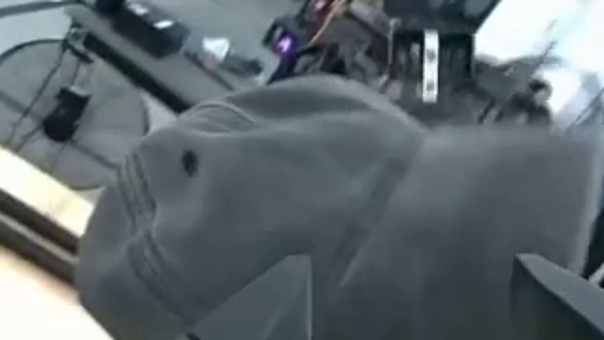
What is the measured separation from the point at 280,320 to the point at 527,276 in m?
0.042

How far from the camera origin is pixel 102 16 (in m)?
1.204

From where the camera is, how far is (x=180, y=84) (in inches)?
46.60

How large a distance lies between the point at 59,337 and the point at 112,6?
69.3cm

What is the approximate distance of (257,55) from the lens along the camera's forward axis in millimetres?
1547

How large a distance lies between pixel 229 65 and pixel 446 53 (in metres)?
1.018

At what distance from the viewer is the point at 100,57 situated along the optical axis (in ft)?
3.912

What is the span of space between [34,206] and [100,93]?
4.371 ft

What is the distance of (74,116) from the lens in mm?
2135

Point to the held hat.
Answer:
(348, 231)

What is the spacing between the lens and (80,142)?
218.2cm

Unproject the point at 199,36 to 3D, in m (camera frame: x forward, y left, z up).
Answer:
(1.413, 0.231, 0.302)

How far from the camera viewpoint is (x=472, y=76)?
0.413m

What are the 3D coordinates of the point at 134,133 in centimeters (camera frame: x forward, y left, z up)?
(221.2, 58.4, 13.0)

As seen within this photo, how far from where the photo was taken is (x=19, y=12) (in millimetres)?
3309
